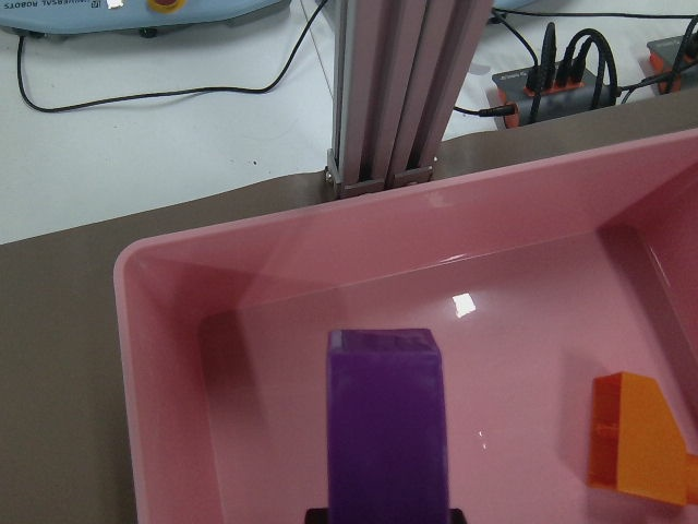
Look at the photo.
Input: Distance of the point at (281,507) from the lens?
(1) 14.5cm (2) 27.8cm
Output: 2
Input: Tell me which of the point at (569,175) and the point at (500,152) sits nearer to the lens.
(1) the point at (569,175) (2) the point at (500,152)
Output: 1
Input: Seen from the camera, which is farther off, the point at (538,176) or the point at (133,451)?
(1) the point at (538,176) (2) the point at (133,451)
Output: 1
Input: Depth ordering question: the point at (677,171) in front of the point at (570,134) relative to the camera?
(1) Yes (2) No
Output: 1
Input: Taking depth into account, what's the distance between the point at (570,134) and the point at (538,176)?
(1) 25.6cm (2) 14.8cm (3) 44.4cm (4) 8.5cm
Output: 2
